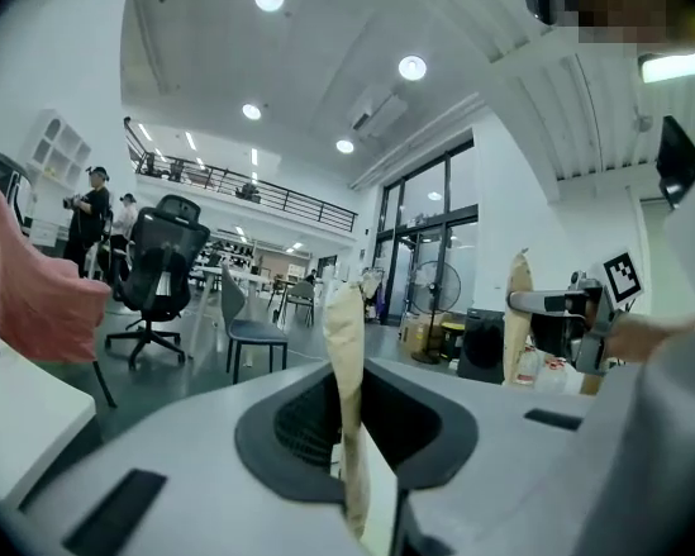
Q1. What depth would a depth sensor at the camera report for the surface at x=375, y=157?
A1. 5.54 m.

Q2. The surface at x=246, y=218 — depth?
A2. 5.04 m.

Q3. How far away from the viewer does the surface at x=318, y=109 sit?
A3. 4.03 m.

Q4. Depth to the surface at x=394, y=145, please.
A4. 4.72 m.

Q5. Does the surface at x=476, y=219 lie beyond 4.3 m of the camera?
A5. No.

